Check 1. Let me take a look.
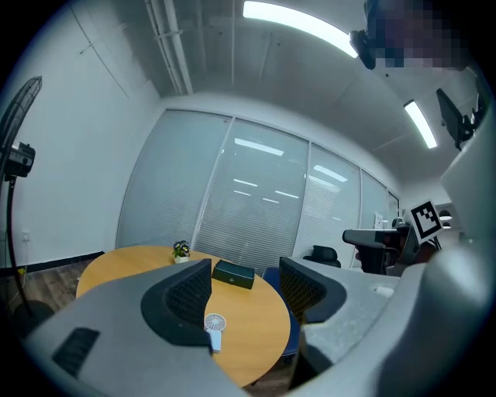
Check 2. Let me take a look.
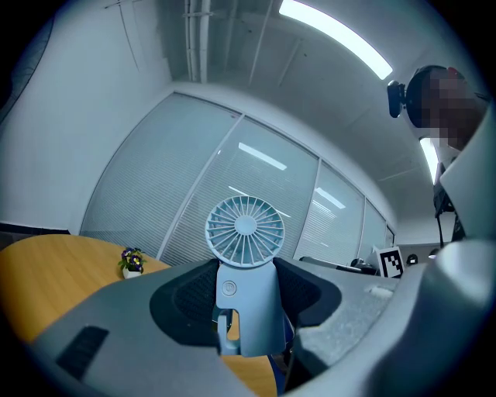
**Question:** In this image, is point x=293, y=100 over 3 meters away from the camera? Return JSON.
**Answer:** {"value": false}

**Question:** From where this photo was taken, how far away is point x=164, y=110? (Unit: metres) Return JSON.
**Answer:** {"value_m": 1.10}

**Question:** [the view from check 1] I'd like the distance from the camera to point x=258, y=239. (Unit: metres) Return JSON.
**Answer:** {"value_m": 1.21}

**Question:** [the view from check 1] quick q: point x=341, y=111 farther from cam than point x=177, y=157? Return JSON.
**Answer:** {"value": true}

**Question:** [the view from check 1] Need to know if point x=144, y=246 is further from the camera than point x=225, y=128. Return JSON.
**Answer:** {"value": false}

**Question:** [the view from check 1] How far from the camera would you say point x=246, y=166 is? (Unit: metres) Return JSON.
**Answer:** {"value_m": 1.33}

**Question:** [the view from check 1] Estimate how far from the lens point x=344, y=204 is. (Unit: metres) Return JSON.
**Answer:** {"value_m": 1.38}

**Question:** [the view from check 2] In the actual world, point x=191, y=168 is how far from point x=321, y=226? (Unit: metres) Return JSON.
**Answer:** {"value_m": 1.46}

